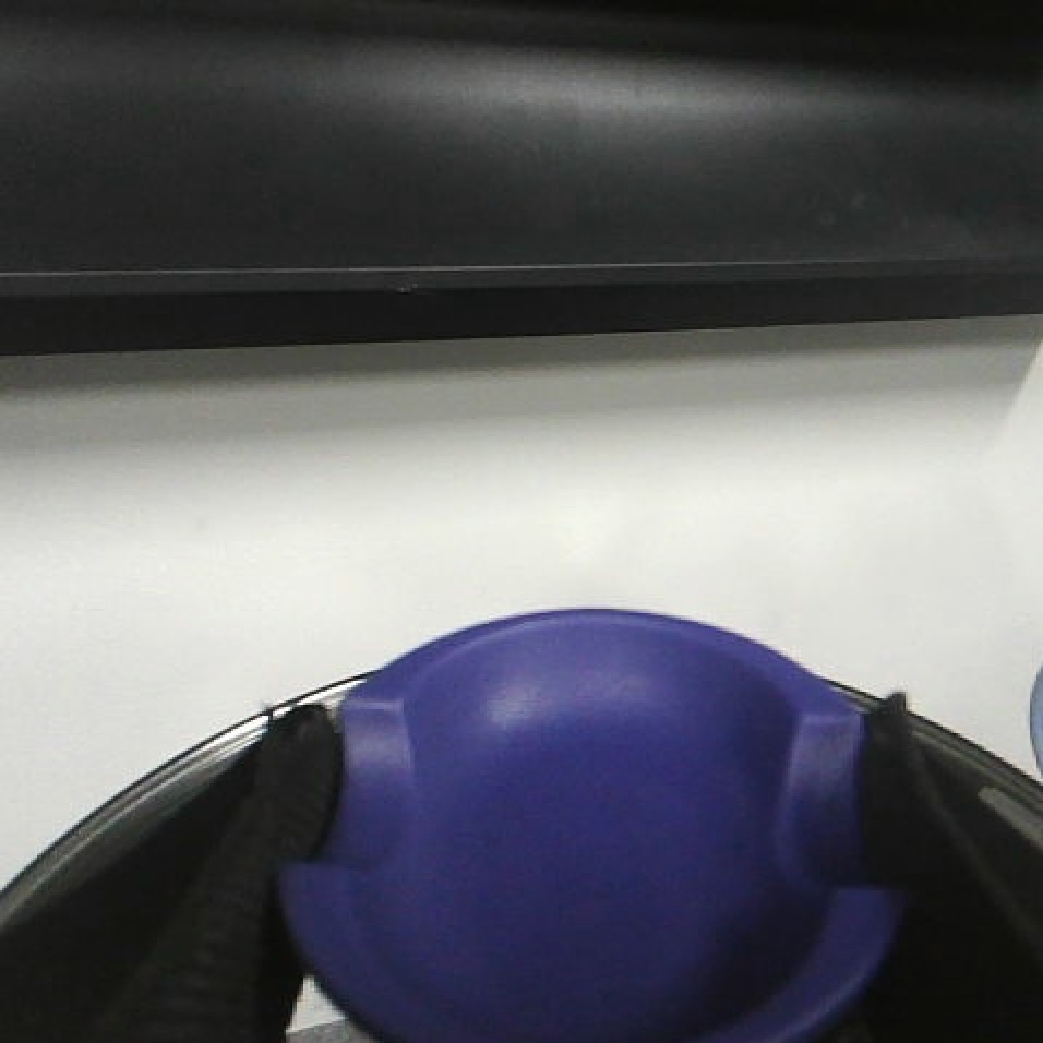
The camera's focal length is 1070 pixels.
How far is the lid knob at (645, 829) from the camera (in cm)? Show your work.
Actual size ≈ 5.1 cm
Edges: (332, 829), (858, 829)
Size in the image = 858 - 332 = 526 px
Distance = focal length × actual size / size in the image = 1070 × 5.1 / 526 = 10.4 cm
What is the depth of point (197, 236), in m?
0.298
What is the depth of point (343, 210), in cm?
31.4
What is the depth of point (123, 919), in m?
0.071
